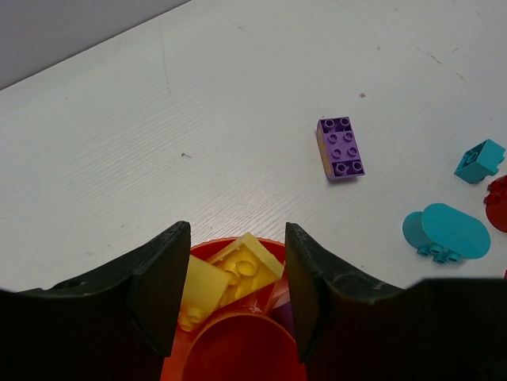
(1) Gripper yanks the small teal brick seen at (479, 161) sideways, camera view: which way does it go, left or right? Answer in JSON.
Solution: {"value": "left"}
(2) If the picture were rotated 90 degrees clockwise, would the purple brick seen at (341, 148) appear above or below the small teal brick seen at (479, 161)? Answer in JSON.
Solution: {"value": "above"}
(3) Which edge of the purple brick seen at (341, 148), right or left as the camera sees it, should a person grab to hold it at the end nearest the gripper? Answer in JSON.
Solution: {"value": "left"}
